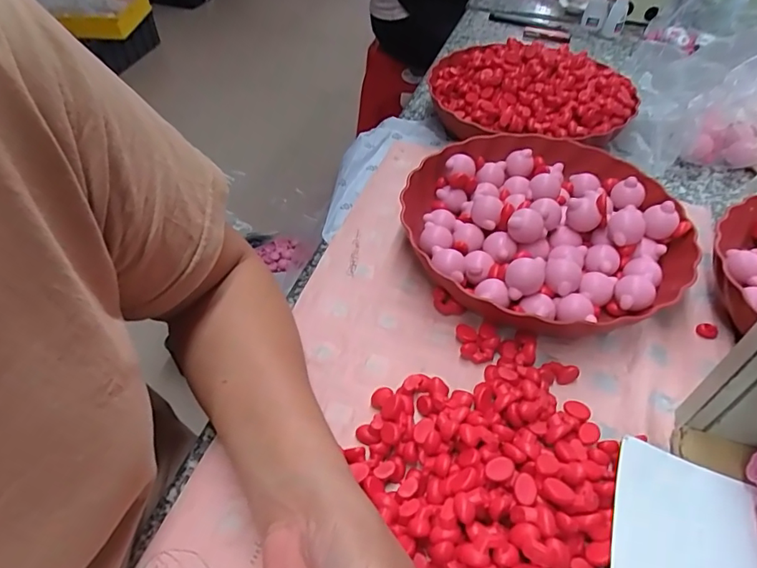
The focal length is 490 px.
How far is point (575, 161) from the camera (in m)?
0.417
